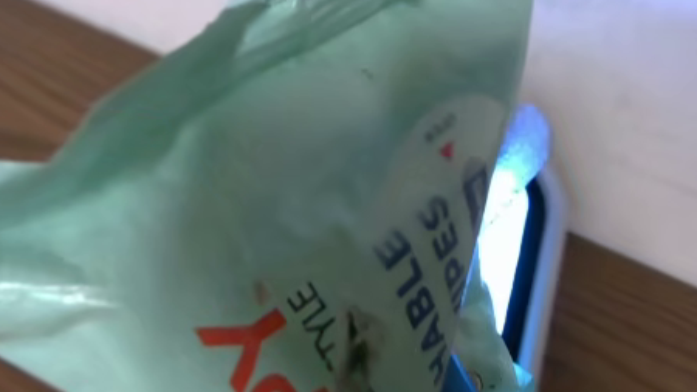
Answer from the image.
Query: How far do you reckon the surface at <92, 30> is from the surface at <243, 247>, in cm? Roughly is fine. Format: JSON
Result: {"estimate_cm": 23}
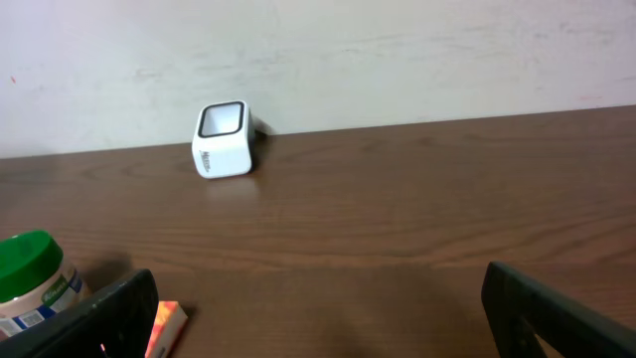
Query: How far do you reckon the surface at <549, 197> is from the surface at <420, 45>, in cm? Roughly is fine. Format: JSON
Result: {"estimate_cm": 29}
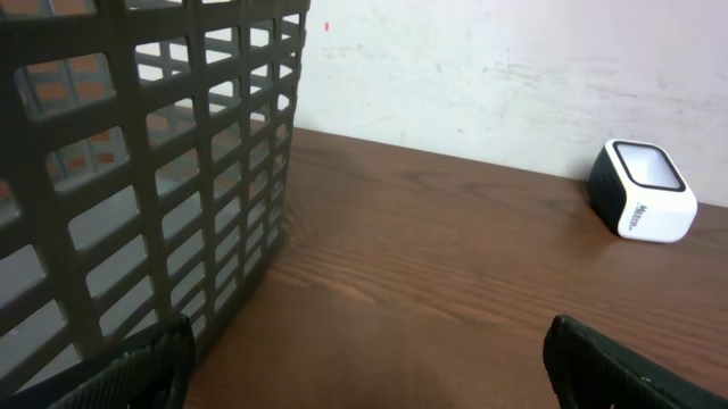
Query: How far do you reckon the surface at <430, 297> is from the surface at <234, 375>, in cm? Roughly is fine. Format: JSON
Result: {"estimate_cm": 18}
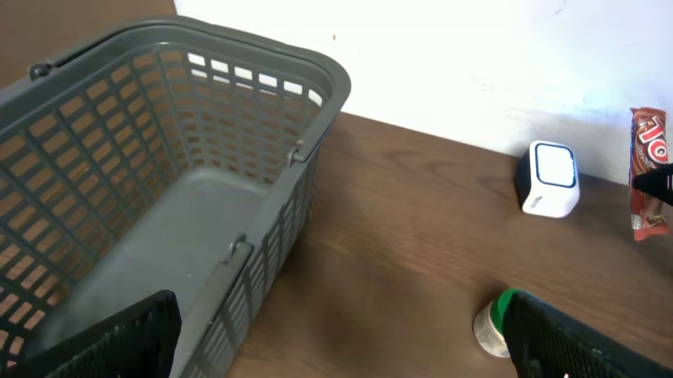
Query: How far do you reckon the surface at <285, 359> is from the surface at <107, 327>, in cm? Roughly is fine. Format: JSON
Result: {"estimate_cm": 43}
